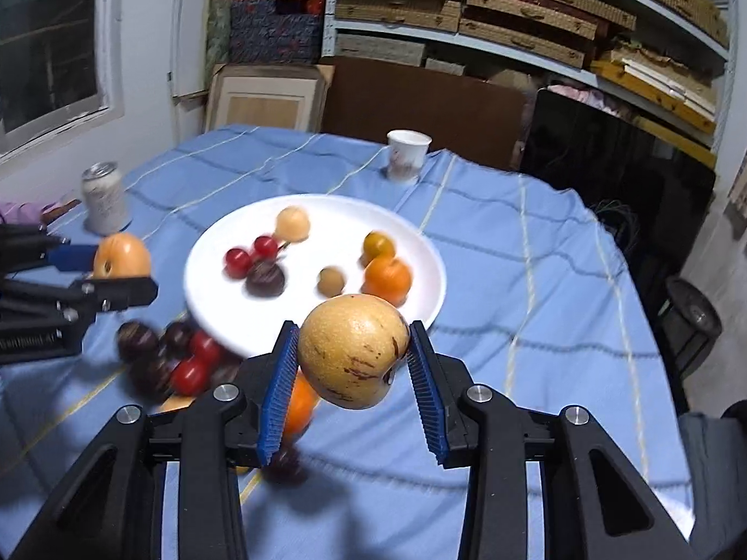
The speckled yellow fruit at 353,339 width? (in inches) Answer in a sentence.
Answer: In reality, the speckled yellow fruit at 353,339 is 1.3 inches wide.
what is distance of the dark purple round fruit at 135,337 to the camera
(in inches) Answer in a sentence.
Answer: The dark purple round fruit at 135,337 is at a depth of 9.4 inches.
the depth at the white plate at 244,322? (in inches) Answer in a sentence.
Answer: The white plate at 244,322 appears at a camera distance of 11.3 inches.
